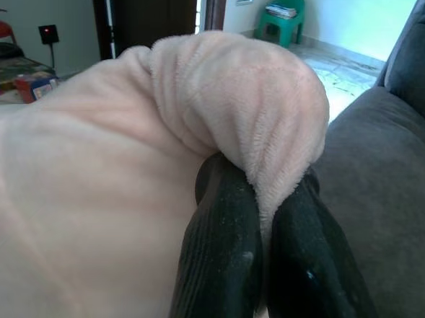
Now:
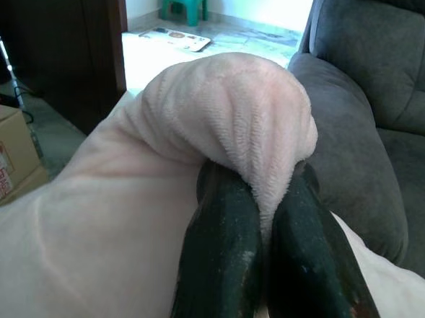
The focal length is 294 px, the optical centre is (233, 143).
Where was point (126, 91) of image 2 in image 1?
hidden
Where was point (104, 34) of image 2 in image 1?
hidden
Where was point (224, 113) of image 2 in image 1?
moved
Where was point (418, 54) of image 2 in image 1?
out of view
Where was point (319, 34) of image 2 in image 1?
[396, 67]
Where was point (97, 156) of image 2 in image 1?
moved
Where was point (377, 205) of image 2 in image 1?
[396, 278]
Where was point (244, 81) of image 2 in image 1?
moved
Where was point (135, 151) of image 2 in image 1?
moved
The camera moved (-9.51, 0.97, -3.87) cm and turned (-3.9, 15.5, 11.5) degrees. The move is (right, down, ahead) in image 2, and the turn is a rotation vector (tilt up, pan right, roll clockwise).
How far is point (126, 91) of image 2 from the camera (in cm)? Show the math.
Match in image 1: hidden, so can't triangulate
Estimated depth ≈ 98.4 cm
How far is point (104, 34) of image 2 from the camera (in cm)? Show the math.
Match in image 1: hidden, so can't triangulate
Estimated depth ≈ 87.6 cm
